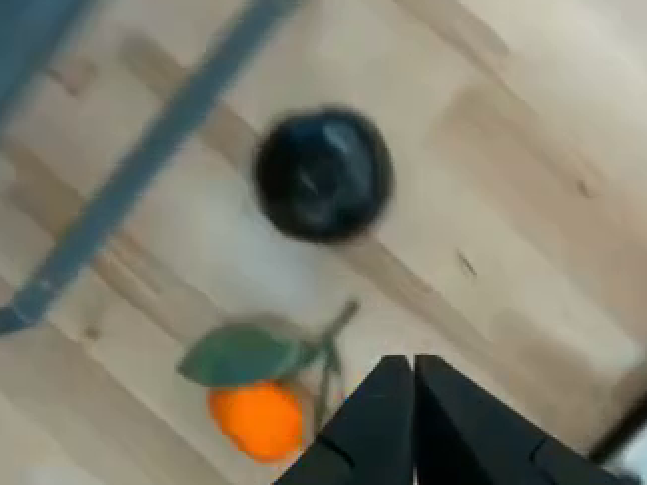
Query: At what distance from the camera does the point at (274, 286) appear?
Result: 0.30 m
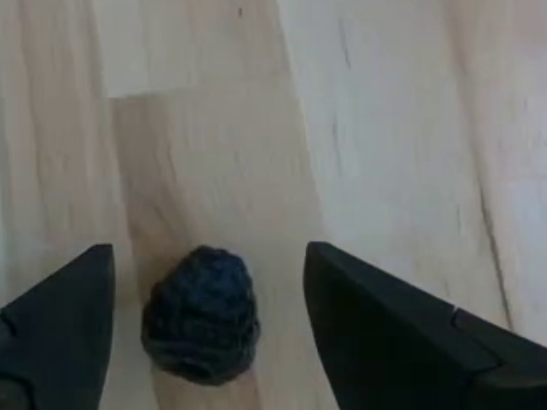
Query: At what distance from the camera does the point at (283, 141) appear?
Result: 0.13 m
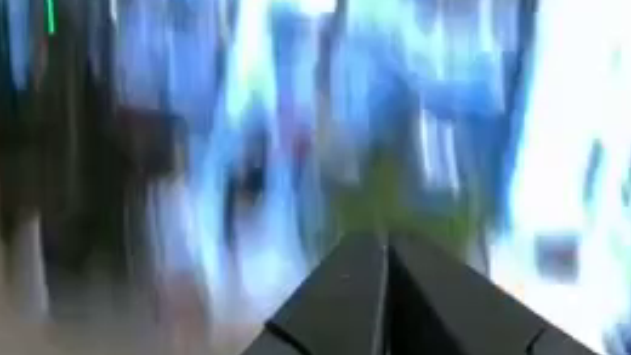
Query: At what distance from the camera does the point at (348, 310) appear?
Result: 0.08 m
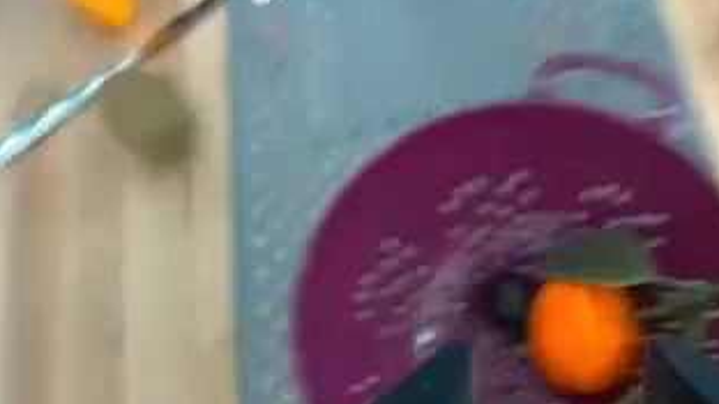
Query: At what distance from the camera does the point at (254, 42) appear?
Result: 0.40 m
